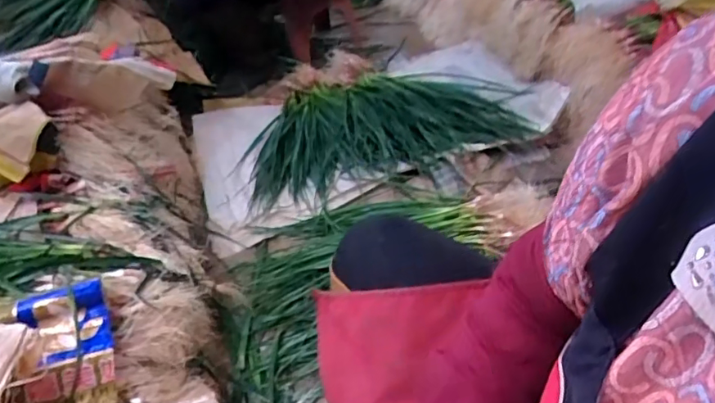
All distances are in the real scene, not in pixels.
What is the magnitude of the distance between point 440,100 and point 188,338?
1090mm

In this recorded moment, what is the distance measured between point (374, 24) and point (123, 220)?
1671mm

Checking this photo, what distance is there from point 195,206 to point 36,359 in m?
0.778

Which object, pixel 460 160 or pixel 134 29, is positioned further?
pixel 134 29

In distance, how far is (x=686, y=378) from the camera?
23.3 centimetres

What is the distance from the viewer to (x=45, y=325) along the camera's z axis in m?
0.673

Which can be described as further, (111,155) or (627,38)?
(627,38)

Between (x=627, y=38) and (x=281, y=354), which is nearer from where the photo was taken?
(x=281, y=354)

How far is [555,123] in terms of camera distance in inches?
54.35

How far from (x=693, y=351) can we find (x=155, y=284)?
708 millimetres

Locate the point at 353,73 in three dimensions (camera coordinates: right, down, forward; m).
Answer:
(-0.012, -0.403, 1.716)

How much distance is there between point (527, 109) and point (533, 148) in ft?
0.407

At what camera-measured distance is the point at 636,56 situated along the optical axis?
1.196 m

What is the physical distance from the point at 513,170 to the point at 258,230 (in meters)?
0.617

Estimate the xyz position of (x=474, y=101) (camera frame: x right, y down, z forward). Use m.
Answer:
(0.338, -0.290, 1.579)

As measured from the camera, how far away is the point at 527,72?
1498 mm

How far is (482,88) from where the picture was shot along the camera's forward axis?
63.29 inches

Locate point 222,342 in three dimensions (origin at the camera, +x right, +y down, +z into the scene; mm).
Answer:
(-252, 265, 1022)

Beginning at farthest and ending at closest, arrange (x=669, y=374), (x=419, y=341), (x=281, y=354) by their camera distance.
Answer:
1. (x=281, y=354)
2. (x=419, y=341)
3. (x=669, y=374)

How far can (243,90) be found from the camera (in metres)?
1.823

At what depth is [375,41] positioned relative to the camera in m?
2.177

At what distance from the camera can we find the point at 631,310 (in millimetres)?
258

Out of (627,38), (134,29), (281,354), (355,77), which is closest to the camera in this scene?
(281,354)
